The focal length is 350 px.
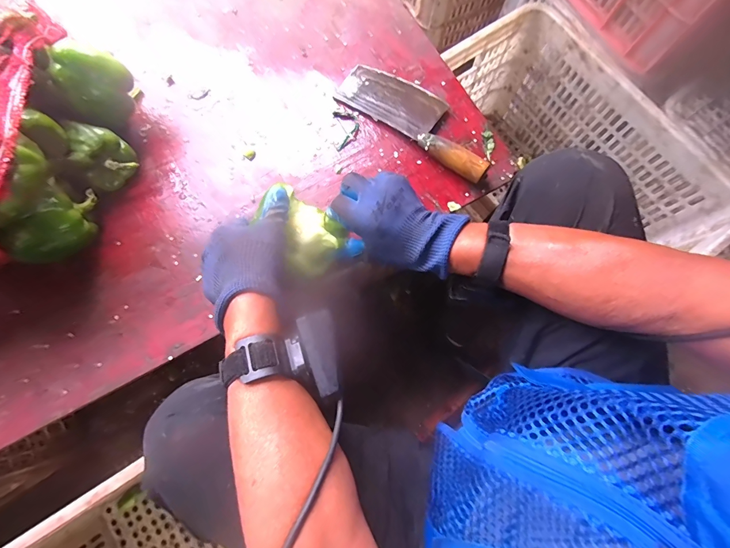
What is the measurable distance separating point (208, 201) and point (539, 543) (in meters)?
0.498

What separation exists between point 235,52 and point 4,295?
45.2 cm

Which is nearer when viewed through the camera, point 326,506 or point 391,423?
point 326,506

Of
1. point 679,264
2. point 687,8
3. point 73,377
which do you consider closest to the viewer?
point 679,264

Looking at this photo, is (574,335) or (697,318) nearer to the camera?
(697,318)

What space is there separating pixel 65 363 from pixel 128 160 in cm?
26.5

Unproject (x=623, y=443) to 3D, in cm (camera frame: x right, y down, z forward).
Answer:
(15.4, 10.1, 20.8)

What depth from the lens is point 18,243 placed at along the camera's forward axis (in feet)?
1.254

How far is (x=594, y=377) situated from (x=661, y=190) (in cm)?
48.9

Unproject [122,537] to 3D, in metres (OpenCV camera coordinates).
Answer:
(-0.472, 0.515, 0.682)

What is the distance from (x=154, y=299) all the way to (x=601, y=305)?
492 millimetres

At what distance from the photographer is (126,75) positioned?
0.448 m

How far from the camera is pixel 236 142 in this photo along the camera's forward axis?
1.623 feet

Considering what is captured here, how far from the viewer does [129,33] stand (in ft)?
1.746

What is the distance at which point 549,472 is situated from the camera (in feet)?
0.772

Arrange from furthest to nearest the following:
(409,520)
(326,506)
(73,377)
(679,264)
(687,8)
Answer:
(687,8) → (73,377) → (409,520) → (679,264) → (326,506)

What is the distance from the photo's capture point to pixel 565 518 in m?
0.226

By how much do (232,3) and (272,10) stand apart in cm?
6.5

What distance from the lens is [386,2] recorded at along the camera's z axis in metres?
0.543

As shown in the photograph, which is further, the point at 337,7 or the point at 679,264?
the point at 337,7

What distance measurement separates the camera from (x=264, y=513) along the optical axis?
0.748 ft

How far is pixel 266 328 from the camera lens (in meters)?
0.287

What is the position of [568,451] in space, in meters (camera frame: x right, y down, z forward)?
(0.137, 0.119, 0.235)
